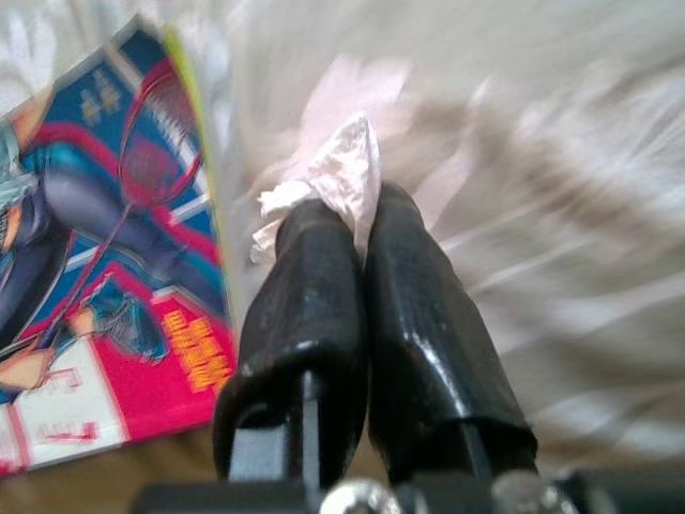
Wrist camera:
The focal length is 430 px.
Prompt: Could you check which is nearer to the camera, the surface at (128, 464) or the surface at (676, 386)?
Response: surface at (676, 386)

Prompt: So how far away from us is the surface at (407, 490) in this picture? Measure in cm.
Response: 5.1

Prompt: ok so the tissue located at (331, 177) and the surface at (393, 102), which one is further away from the camera in this shot
Response: surface at (393, 102)

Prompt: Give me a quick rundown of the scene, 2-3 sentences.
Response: A gripper with two black, glossy fingers is holding a crumpled, whitish scrap at its tips. To the left is a flat, colourful printed item with cartoon-style art of a racket and legs. Everything is over a pale, wrinkled, shiny surface that's partly blurred.

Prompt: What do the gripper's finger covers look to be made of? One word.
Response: rubber

Prompt: More than 6cm between the camera and the surface at (602, 127)? (Y/N)
Response: Y.

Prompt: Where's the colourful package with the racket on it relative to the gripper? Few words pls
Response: left of the gripper

